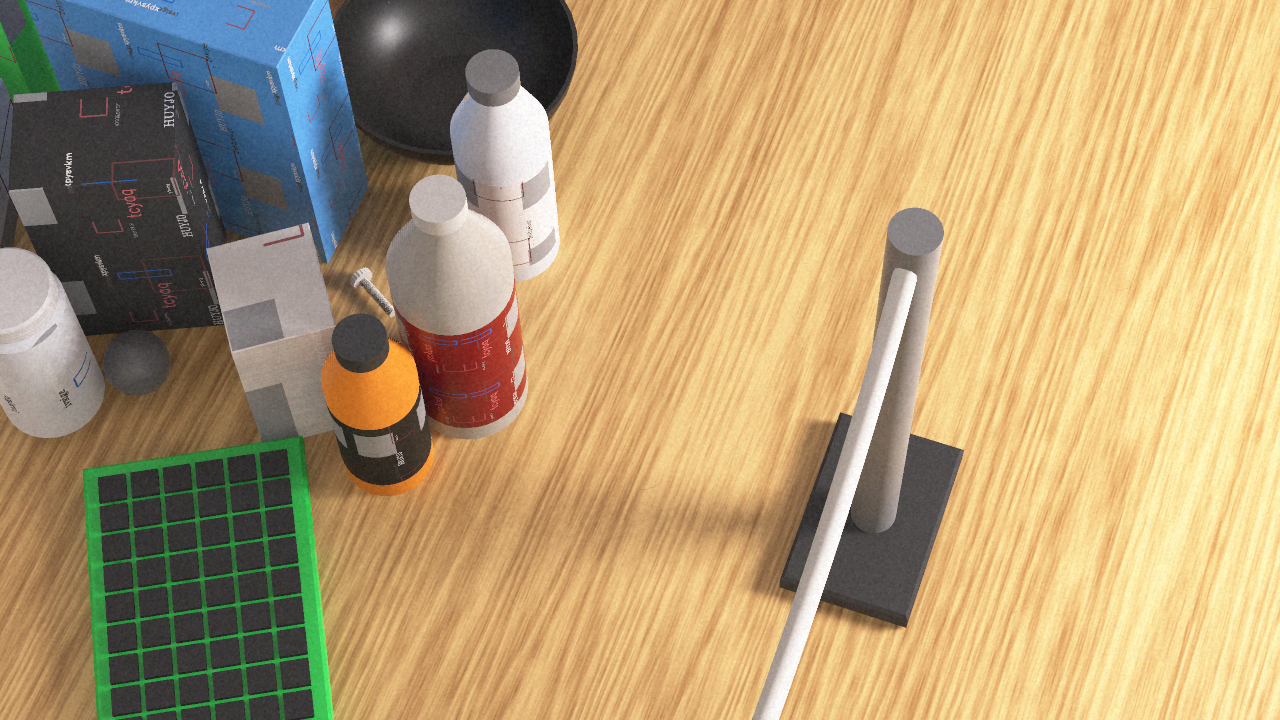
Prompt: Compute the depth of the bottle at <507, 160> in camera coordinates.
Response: 1.39 m

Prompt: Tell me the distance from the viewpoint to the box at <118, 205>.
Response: 1.37 m

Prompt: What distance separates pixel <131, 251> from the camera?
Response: 1.41 m

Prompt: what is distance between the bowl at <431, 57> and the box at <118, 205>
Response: 0.29 m

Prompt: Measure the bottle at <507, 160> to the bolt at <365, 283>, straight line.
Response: 0.16 m

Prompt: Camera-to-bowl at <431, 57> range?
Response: 1.58 m

